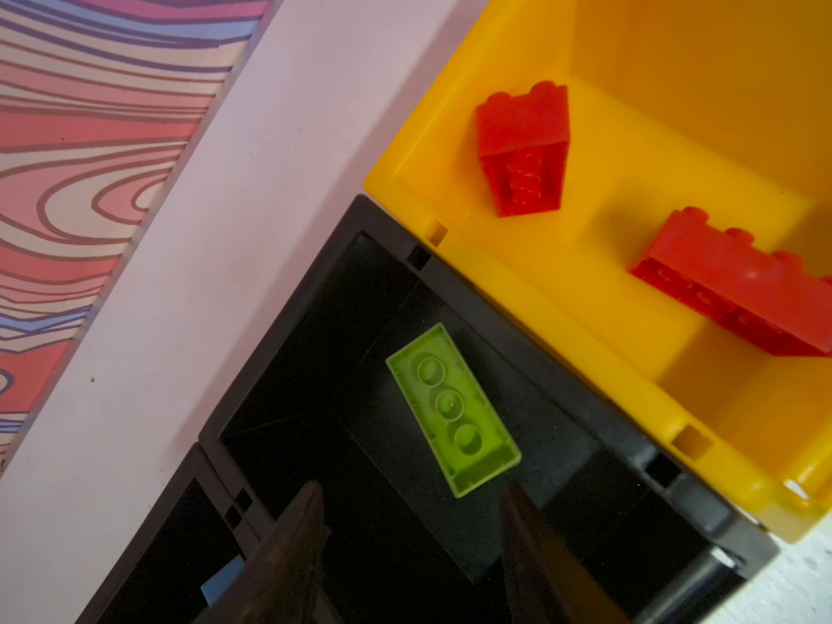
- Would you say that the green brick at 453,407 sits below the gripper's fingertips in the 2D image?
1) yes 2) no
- 2
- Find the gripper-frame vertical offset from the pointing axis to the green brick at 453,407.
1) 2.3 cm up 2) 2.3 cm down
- 2
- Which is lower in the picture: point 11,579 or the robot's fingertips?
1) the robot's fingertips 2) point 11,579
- 2
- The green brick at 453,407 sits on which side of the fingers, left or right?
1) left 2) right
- 2
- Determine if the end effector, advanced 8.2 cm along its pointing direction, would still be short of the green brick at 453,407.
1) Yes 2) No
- 2
